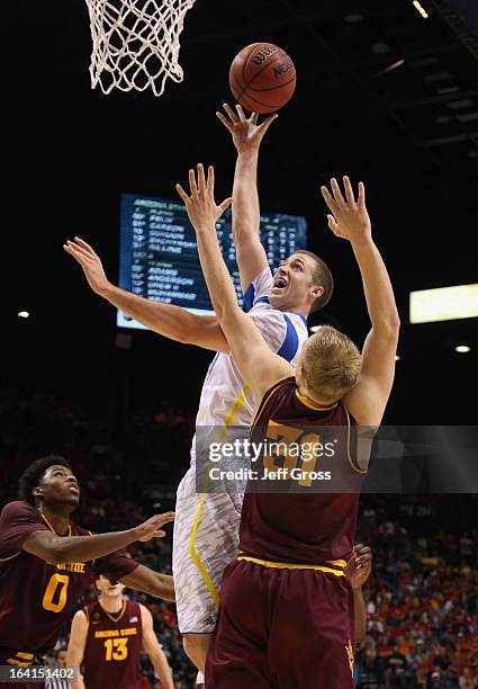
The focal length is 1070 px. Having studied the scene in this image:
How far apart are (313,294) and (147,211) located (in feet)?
25.8

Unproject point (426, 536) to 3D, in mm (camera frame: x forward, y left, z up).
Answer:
(16234, -2837, -2896)

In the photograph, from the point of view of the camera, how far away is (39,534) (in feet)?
15.0

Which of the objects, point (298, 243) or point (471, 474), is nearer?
point (298, 243)

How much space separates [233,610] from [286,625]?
16 centimetres

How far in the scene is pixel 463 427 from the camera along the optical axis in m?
18.1

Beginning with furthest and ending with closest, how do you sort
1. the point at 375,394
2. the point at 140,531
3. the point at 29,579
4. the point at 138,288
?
the point at 138,288, the point at 29,579, the point at 140,531, the point at 375,394

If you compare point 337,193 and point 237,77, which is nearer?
point 337,193

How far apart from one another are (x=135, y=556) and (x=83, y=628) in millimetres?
6215

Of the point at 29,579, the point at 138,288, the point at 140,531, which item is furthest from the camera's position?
the point at 138,288

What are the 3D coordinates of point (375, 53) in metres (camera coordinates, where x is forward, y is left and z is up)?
(11.01, -1.39, 2.98)

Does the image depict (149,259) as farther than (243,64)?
Yes

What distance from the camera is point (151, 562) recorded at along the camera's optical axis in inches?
518

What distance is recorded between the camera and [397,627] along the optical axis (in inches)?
526

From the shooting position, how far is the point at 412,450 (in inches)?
664

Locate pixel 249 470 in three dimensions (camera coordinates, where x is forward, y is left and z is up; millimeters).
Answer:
(3301, -31, -385)

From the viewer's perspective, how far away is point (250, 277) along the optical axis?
4039 mm

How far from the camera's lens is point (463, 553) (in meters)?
15.7

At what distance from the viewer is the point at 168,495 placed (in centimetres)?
1505

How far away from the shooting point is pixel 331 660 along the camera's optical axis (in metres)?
2.92

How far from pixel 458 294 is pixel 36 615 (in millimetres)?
9618

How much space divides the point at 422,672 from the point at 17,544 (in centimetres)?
882

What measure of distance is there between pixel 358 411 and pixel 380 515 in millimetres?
13532
